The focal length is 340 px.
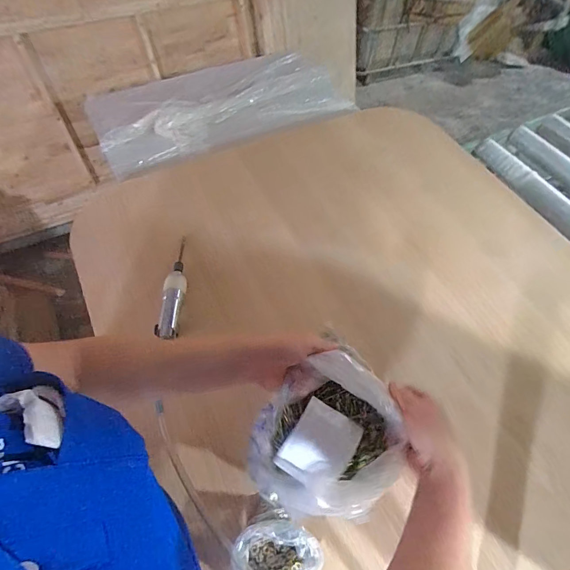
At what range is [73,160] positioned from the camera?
1.323 m

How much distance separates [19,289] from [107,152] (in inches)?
32.16

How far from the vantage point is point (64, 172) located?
131.1 centimetres

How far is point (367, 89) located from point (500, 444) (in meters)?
2.317

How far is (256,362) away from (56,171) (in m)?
1.314

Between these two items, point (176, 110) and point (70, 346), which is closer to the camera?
point (70, 346)

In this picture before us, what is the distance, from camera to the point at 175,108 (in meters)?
0.986

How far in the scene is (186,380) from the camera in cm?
41.0

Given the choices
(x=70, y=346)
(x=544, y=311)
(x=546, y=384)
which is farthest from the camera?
(x=544, y=311)

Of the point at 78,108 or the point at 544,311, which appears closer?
the point at 544,311

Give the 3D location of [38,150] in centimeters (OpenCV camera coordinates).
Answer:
(-87.1, -47.5, 120.8)

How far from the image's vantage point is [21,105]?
114.8 cm

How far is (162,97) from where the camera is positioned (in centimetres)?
102.8

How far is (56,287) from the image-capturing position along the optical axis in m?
1.415

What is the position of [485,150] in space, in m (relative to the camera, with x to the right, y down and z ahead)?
(0.620, -0.417, 1.057)

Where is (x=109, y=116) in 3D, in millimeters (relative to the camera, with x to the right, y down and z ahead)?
(-540, -517, 1049)

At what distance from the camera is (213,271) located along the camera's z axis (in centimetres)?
73.5

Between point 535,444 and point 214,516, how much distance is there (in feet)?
1.716

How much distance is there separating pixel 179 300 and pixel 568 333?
0.787 m

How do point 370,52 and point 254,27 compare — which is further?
point 370,52

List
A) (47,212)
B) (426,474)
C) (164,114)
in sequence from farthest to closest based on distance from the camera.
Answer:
(47,212), (164,114), (426,474)

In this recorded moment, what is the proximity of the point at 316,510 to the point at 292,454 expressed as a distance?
0.064 meters

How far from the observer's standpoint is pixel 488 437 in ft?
1.860
